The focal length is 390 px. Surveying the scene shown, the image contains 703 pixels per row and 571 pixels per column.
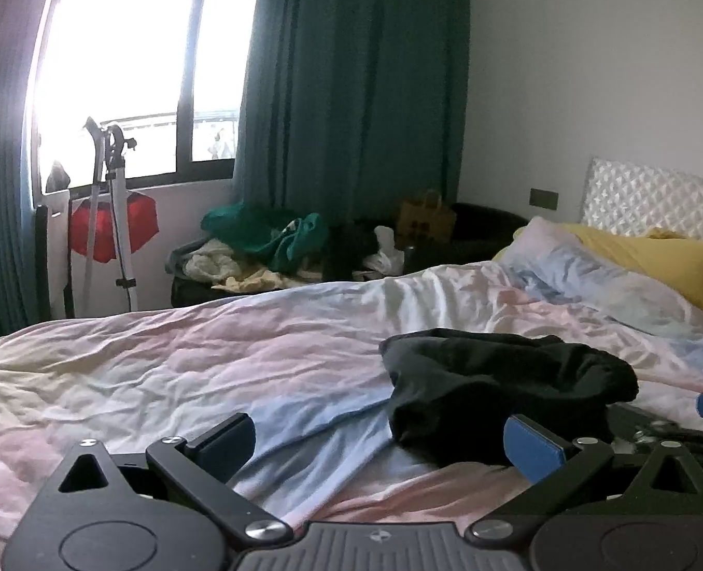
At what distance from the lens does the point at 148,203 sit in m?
1.49

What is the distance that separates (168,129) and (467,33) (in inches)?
75.12

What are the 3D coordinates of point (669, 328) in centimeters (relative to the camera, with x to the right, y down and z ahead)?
(76.6, 8.3, 70.3)

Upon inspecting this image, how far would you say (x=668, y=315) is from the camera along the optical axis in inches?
28.99

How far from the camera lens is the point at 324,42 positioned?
181.4cm

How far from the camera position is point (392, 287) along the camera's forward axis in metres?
0.96

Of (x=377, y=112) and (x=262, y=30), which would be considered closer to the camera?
(x=262, y=30)

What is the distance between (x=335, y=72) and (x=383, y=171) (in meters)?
0.64

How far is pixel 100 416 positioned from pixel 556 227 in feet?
4.53

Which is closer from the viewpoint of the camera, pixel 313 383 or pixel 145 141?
pixel 313 383

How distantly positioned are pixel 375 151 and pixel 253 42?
0.93 meters

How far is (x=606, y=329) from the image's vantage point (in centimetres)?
75.8

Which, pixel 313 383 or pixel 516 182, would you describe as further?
pixel 516 182

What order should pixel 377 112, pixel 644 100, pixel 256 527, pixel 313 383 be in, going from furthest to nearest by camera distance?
pixel 377 112, pixel 644 100, pixel 313 383, pixel 256 527

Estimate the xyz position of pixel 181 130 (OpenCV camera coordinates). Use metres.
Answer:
(-0.962, -0.887, 1.917)

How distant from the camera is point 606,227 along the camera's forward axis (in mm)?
1249

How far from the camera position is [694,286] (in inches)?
31.25

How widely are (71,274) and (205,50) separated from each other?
1.44 metres

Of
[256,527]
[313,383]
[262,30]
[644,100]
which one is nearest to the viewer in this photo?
[256,527]

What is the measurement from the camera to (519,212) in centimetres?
185.4

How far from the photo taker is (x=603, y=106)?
50.59 inches

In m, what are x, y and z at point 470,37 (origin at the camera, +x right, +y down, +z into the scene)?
(0.713, -1.627, 2.043)

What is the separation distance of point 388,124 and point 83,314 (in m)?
1.85
